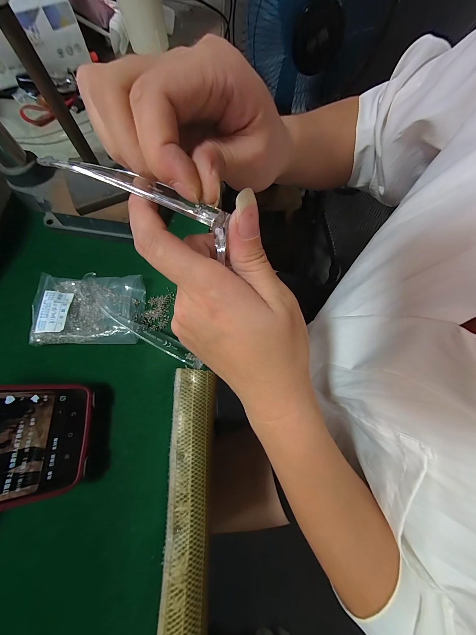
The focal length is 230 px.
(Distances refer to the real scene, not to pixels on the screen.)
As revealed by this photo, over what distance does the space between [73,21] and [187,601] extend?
0.72 metres

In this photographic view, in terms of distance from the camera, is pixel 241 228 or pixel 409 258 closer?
pixel 241 228

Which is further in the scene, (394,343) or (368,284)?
(368,284)

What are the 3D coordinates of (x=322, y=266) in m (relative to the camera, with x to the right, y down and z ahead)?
(0.433, -0.259, 1.157)

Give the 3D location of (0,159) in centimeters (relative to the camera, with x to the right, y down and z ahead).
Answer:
(-27.6, -18.4, 26.3)

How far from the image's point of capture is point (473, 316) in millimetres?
129

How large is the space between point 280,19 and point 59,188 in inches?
26.51

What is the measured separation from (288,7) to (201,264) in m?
0.79

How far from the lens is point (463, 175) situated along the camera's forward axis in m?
0.15

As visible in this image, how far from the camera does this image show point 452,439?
11.5 centimetres

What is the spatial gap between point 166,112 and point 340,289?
0.19 metres

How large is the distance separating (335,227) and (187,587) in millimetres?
878

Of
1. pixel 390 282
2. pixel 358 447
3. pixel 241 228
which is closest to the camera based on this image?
pixel 241 228

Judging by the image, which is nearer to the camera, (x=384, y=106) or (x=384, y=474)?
(x=384, y=474)

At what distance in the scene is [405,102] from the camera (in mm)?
202

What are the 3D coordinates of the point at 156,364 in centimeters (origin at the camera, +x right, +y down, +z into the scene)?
(-8.4, 4.9, 23.3)

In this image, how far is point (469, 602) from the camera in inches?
4.65

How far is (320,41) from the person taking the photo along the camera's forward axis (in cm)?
45.7

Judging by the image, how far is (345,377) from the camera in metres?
0.18

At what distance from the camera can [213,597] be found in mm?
760

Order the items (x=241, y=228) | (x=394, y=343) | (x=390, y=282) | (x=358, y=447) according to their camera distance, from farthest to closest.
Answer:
1. (x=358, y=447)
2. (x=390, y=282)
3. (x=394, y=343)
4. (x=241, y=228)

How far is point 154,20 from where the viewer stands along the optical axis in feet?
1.27
